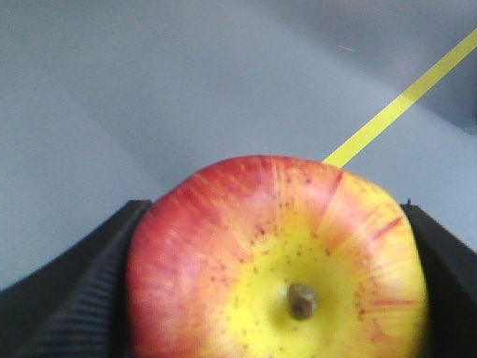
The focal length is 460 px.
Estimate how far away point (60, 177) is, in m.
1.384
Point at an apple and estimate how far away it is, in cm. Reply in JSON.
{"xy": [275, 257], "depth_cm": 9.6}
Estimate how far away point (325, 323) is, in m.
0.094
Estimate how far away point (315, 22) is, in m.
1.780
